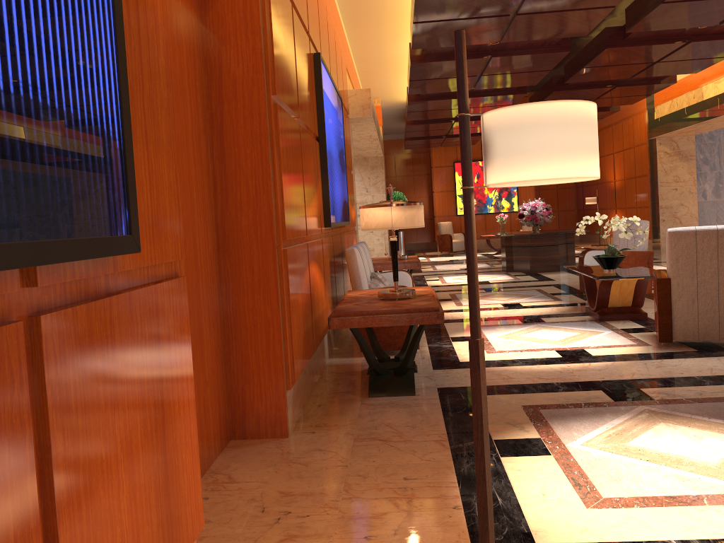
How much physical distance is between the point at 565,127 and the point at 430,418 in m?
2.46

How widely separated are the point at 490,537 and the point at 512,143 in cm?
106

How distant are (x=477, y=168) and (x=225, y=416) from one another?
57.7 ft

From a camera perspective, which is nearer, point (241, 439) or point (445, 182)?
point (241, 439)

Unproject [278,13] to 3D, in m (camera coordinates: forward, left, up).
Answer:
(3.67, 0.49, 1.36)

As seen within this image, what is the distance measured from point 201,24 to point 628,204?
16066 millimetres

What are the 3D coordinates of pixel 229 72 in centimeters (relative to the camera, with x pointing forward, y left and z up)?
(339, 72, 94)

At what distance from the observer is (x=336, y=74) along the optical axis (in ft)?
24.0

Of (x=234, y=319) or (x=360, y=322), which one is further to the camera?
(x=360, y=322)

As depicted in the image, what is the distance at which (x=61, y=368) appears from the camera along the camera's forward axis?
1151mm

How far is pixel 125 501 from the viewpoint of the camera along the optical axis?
4.51ft

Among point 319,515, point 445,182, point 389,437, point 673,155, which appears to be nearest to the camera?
point 319,515

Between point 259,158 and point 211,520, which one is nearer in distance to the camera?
point 211,520

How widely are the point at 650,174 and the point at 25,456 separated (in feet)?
54.7

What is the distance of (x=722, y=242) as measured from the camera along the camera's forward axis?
188 inches

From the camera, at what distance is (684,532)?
2215 mm

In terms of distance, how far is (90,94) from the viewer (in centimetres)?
122

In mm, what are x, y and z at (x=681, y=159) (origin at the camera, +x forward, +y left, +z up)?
(15178, -7751, 2108)

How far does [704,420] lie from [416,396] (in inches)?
65.4

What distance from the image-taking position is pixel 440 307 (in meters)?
4.08

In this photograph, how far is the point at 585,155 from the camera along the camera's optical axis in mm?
1559

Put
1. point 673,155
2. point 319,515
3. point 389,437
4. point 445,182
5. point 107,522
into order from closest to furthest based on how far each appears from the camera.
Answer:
point 107,522 → point 319,515 → point 389,437 → point 673,155 → point 445,182

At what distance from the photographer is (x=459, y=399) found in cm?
398
